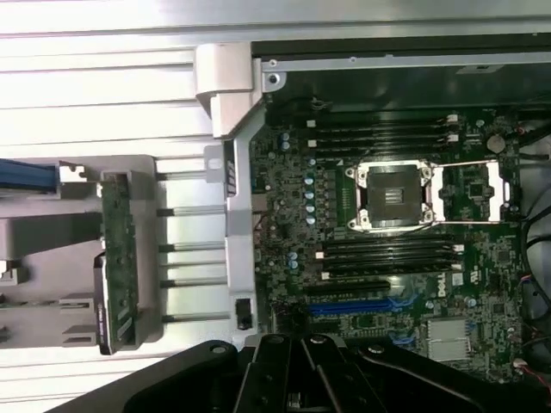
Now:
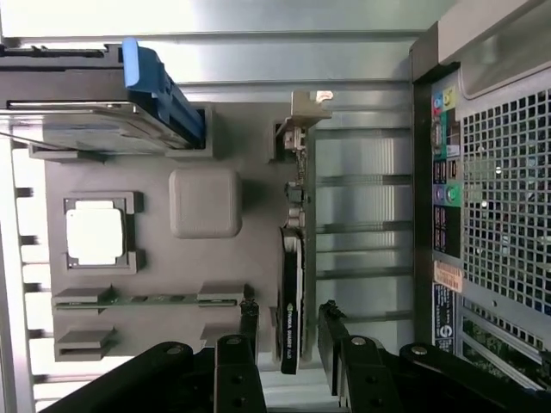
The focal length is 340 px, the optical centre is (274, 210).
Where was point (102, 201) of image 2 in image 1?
out of view
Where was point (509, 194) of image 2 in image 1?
hidden
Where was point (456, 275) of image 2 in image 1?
hidden
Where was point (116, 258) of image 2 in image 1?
[2, 273]
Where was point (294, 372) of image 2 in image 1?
[108, 353]
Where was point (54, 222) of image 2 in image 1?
out of view
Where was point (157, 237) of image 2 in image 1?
[37, 256]
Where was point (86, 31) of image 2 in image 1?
out of view
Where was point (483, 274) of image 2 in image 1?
hidden
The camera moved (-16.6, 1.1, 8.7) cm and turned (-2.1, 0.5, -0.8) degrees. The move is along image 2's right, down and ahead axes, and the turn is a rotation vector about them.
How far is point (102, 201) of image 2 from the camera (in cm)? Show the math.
In image 1: out of view, so can't triangulate
Depth by eye ≈ 26.1 cm
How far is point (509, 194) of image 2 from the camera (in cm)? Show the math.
In image 1: hidden, so can't triangulate
Depth by eye ≈ 18.9 cm
